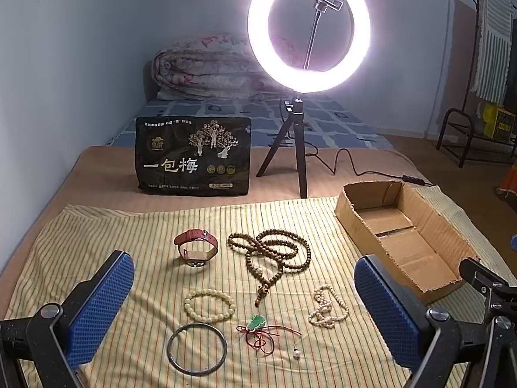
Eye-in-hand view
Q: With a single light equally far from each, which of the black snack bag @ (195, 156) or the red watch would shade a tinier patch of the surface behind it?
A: the red watch
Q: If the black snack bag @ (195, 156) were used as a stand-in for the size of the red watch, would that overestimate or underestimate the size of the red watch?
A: overestimate
